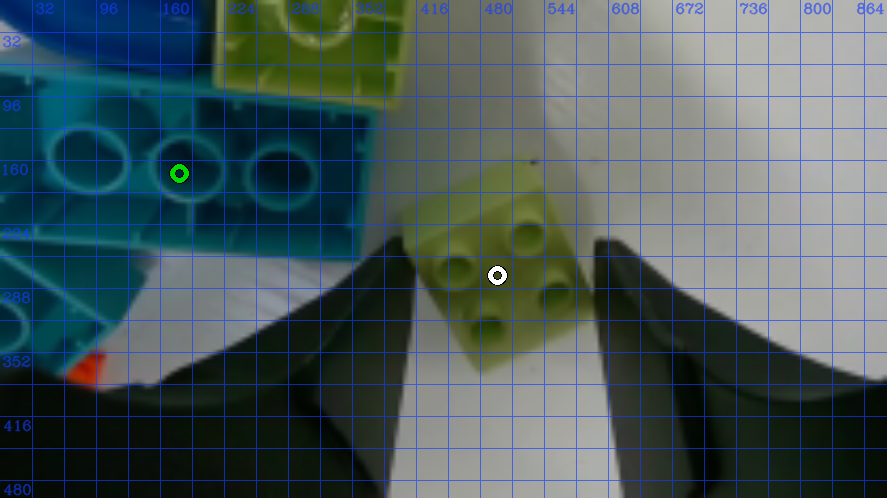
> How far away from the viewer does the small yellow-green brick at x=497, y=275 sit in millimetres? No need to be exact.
136 millimetres
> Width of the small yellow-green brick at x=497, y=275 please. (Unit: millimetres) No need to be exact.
31 millimetres
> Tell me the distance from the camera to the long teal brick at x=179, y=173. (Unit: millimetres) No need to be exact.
115 millimetres
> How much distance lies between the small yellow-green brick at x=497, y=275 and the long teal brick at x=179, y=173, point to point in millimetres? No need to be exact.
64 millimetres
